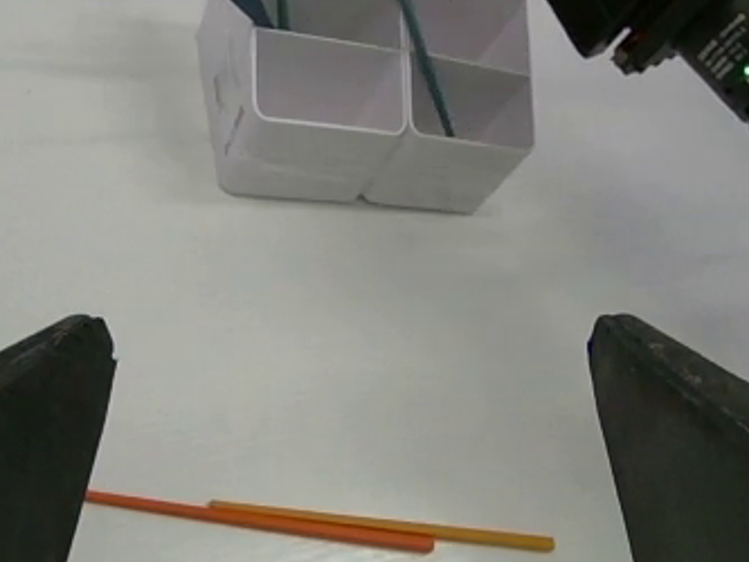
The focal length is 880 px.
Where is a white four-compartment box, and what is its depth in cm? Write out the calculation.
Pixel: (320, 106)
Opposite edges: (204, 24), (526, 50)
Size in the image = √((526 − 204)² + (50 − 24)²) = 323 px
True size ≈ 20.9 cm
Distance from the camera = focal length × true size / size in the image = 880 × 20.9 / 323 = 56.9 cm
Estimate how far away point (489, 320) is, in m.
0.56
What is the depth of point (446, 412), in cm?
50.3
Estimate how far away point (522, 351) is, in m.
0.55
